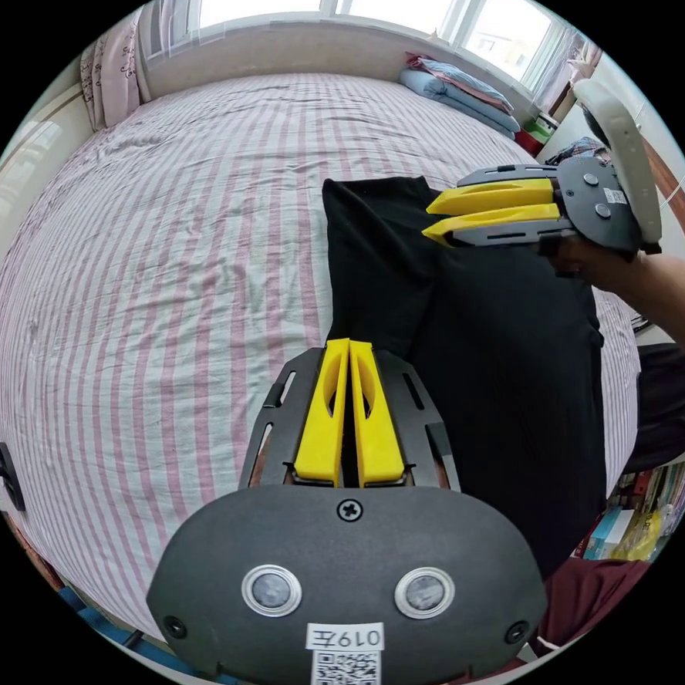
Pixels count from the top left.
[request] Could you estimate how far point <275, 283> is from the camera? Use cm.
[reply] Roughly 21.0cm.
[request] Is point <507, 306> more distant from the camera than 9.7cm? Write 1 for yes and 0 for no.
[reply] 1
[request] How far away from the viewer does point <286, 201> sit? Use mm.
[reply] 247mm, roughly.
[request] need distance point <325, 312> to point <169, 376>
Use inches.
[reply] The distance is about 6.5in.
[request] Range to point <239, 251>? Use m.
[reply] 0.216m or so.
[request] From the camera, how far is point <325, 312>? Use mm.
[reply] Point <325, 312> sits about 209mm away.
